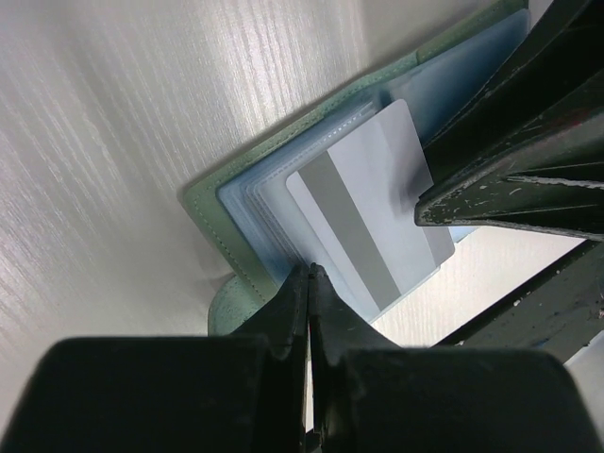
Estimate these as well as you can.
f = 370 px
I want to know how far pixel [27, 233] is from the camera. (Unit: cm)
10.7 cm

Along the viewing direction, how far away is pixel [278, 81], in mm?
126 mm

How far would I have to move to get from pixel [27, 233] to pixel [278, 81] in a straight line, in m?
0.091 m

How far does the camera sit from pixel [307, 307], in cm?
10.0 cm

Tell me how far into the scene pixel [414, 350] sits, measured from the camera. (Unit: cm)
3.3 cm

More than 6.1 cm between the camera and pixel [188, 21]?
Yes

